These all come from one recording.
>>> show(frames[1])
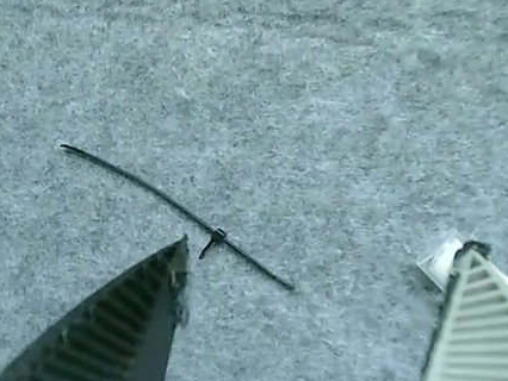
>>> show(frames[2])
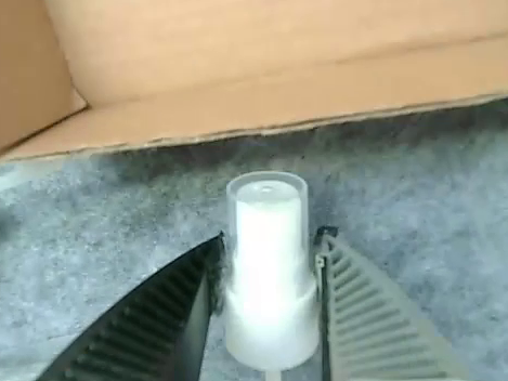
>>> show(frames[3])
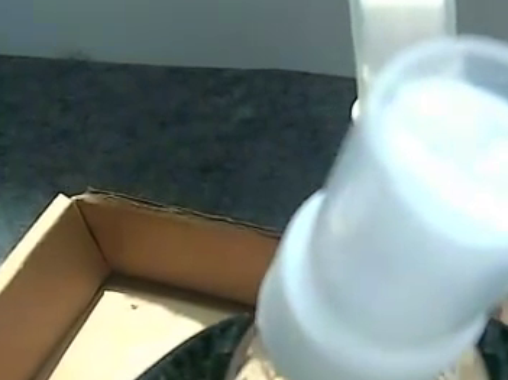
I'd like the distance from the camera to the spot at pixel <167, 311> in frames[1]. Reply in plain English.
Somewhere near 117 millimetres.
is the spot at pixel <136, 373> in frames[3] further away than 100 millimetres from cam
Yep
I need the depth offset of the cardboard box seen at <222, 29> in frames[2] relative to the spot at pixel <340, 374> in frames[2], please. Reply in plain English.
It's 32 millimetres deeper.
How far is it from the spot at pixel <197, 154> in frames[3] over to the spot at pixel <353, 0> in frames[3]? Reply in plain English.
About 193 millimetres.
